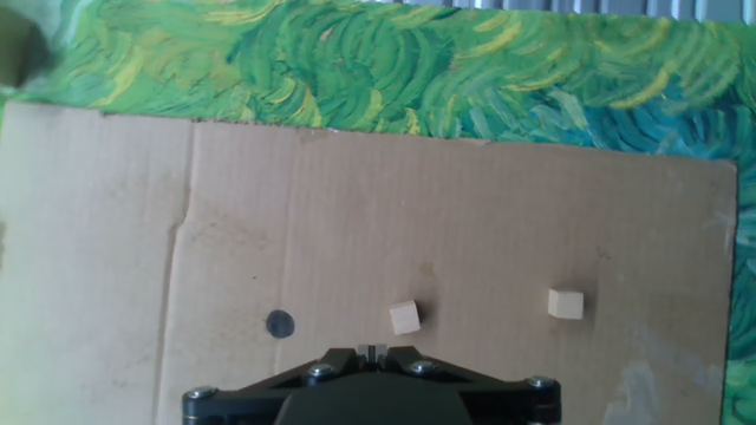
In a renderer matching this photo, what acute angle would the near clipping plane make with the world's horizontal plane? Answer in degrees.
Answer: 2
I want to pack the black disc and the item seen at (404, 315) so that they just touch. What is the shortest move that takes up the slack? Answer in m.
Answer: 0.076
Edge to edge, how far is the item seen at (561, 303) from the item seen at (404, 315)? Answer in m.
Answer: 0.101
